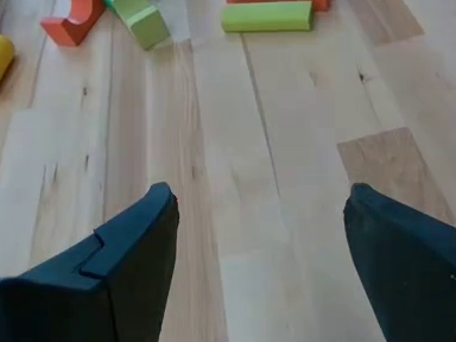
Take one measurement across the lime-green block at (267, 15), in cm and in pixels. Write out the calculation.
Actual span: about 7.4 cm
Edges: (222, 17), (310, 15)
Span in the image = sqrt((310 - 222)^2 + (17 - 15)^2) = 88 px
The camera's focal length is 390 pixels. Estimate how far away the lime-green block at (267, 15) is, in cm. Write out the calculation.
Distance = focal length * actual span / span in the image = 390 * 7.4 / 88 = 32.8 cm
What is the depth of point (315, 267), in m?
0.211
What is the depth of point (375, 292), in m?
0.087
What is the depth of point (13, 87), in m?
0.373
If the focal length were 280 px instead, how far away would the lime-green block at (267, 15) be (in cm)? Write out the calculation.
Distance = focal length * actual span / span in the image = 280 * 7.4 / 88 = 23.5 cm
